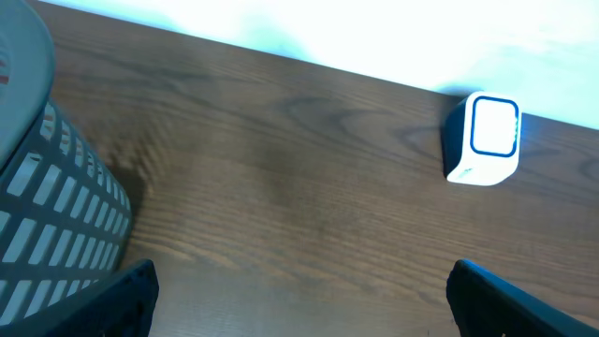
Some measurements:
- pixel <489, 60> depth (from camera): 0.46m
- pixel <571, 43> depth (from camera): 0.41m
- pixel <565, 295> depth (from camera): 0.44m
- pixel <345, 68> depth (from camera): 0.53m
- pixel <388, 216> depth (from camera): 0.45m
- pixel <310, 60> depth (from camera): 0.53m
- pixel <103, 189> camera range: 0.28m
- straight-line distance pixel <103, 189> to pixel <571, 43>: 0.60m
